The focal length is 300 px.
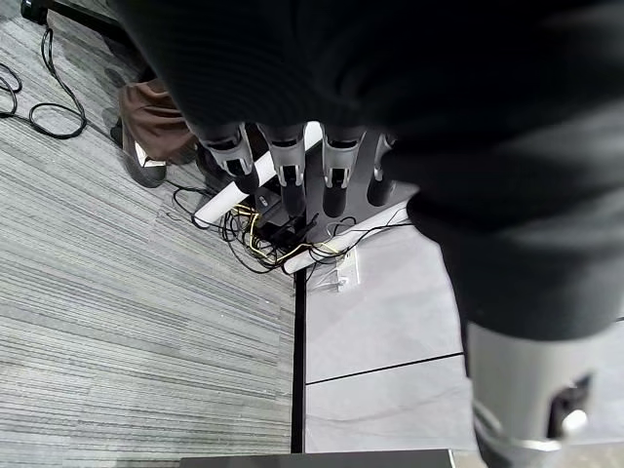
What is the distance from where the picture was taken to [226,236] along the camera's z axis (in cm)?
86.2

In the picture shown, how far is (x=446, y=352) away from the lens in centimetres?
65.4

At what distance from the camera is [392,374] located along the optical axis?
698mm

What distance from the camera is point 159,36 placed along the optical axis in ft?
0.190

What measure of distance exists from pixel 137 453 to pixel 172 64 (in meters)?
0.678

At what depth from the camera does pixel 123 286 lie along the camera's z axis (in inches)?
24.16

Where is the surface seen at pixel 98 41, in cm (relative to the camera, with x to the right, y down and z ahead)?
(-58.0, -56.8, 78.7)

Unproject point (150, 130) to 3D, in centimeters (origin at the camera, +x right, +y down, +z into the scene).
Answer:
(-37.0, -27.5, 66.7)

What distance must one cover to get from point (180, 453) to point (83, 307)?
33.7 centimetres

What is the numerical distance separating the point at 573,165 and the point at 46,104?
89.8 cm

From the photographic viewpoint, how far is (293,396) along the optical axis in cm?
82.1

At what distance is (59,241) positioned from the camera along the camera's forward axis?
55.5 cm

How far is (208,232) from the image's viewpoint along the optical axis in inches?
32.48

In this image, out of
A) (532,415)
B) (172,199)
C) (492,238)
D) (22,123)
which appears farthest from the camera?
(172,199)

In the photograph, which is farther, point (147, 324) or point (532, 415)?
point (147, 324)

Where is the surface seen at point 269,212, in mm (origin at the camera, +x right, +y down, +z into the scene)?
(-151, -132, 964)

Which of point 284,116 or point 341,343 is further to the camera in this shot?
point 341,343

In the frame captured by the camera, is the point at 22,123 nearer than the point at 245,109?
No

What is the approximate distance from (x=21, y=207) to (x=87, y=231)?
105 millimetres

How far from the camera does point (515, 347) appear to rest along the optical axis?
0.074 m

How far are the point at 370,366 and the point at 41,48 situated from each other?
107.0 centimetres

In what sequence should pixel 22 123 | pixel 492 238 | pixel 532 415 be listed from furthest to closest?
pixel 22 123
pixel 532 415
pixel 492 238

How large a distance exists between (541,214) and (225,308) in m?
0.795
